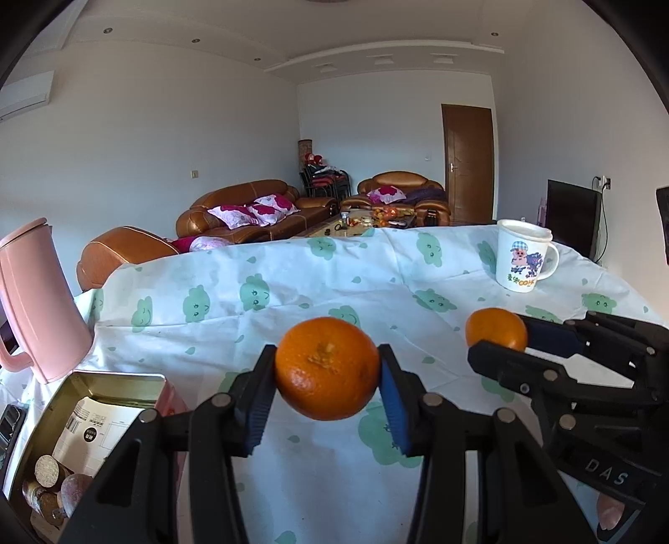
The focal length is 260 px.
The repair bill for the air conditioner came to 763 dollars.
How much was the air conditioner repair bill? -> 763 dollars
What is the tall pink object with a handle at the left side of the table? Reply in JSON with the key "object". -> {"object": "jug"}
Which is closer to where the photo was taken from, the spot at 357,109 or the orange mandarin at pixel 327,368? -> The orange mandarin at pixel 327,368.
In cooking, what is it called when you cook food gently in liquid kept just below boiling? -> Simmering
Along the viewing direction, how far away is the spot at 526,160? Answer in metres. -> Roughly 2.34 m.
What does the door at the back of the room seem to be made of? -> It seems to be made of brown wood.
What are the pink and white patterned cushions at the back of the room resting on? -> Brown sofas
how far apart the spot at 526,160 and the spot at 238,448
Answer in metres. -> Roughly 3.95 m.
